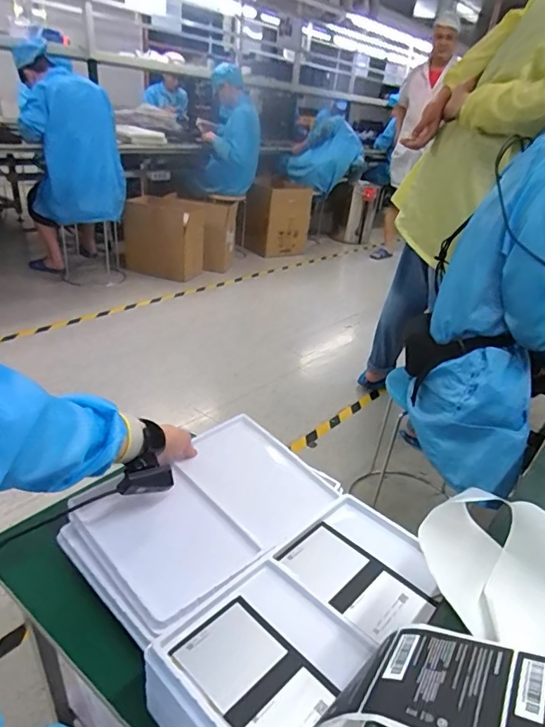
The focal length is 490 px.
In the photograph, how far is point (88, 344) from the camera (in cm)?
240.8

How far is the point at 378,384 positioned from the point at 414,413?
0.984m

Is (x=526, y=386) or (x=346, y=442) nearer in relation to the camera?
(x=526, y=386)

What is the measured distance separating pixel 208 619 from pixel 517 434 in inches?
30.37

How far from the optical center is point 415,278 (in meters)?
1.677

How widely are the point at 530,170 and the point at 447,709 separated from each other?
0.927m

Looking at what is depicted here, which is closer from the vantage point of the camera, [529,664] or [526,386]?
[529,664]

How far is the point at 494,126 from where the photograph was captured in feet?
4.223

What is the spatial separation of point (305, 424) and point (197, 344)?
893 mm

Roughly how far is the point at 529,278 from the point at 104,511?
32.80 inches

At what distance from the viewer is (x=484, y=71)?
148.5 centimetres

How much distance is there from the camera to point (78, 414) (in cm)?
52.3

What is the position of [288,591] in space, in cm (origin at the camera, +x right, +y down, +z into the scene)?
(1.7, 24.8, 50.4)

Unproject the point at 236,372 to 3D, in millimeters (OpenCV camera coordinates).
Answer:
(-175, 53, 2342)

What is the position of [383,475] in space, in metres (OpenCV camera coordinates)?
(0.379, 0.391, 1.639)

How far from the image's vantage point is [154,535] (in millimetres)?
617

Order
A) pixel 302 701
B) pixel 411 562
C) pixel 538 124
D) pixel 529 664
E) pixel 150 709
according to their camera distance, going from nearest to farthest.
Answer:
pixel 529 664, pixel 302 701, pixel 150 709, pixel 411 562, pixel 538 124

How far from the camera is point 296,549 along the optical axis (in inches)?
21.83

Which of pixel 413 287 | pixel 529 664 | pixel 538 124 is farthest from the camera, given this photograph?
pixel 413 287

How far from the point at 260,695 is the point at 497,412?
76.7cm

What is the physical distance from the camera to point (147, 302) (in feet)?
9.449

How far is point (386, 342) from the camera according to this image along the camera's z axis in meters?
1.895

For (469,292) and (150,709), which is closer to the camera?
(150,709)
